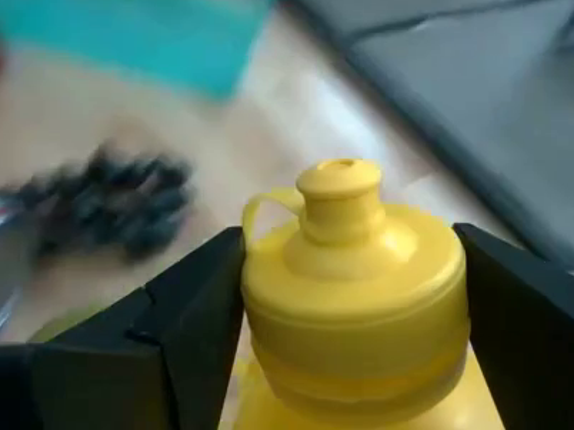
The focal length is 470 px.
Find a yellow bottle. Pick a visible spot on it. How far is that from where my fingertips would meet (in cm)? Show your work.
Where the fingertips would meet: pixel (361, 252), depth ≈ 10.9 cm
Yellow bottle: pixel (366, 367), depth ≈ 7.7 cm
Forward = object depth - fingertip depth = 7.7 - 10.9 = -3.2 cm
Right of the fingertips ≈ -0.2 cm
Down from the fingertips ≈ 1.4 cm
Total distance = √(forward² + right² + down²) = √((-3.2)² + (-0.2)² + 1.4²) = 3.5 cm
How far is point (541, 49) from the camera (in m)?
2.633
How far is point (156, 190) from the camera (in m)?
0.324
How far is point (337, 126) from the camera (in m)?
0.468
